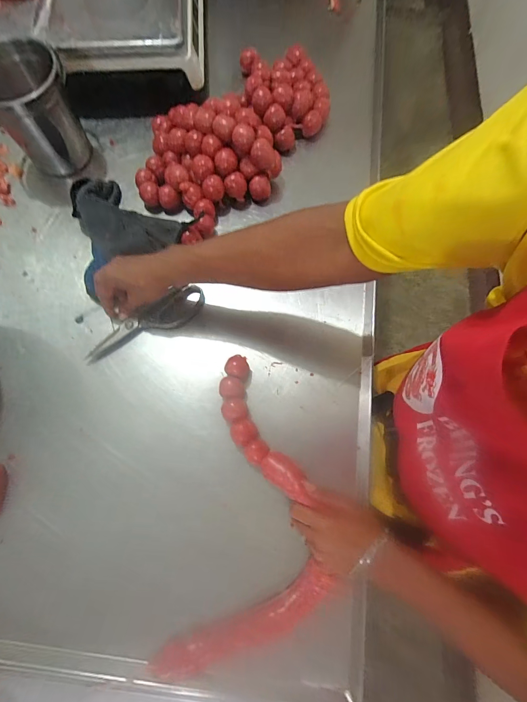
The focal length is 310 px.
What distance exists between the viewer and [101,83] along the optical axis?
0.597 metres

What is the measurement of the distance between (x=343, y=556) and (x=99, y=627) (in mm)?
325

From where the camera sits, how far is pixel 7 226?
0.556 meters

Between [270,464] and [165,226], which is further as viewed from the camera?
[165,226]

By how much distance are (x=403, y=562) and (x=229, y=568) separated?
0.713 ft

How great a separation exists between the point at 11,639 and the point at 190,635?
22.5 cm

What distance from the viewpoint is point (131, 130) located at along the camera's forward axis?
2.090 feet

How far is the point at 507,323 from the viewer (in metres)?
0.233

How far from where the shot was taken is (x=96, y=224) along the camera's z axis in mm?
514

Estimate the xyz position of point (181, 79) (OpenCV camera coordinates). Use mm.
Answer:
(-147, -478, 601)

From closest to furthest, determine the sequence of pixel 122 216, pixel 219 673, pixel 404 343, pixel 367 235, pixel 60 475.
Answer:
pixel 367 235 → pixel 219 673 → pixel 60 475 → pixel 122 216 → pixel 404 343

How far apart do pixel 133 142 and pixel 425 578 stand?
0.840 meters

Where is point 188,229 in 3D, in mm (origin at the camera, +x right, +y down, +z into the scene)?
(-120, -190, 518)

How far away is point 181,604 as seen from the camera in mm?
377

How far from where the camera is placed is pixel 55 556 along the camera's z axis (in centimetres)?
39.8

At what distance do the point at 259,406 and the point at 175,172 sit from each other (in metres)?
0.410

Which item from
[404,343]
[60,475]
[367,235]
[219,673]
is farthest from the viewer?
[404,343]

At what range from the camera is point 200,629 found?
366mm

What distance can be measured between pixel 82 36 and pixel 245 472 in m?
0.744

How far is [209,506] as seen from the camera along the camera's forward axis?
0.424 meters

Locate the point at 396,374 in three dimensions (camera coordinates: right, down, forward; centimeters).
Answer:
(20.3, 3.9, 48.5)

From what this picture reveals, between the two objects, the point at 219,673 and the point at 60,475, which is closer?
the point at 219,673

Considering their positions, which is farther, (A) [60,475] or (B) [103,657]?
(A) [60,475]
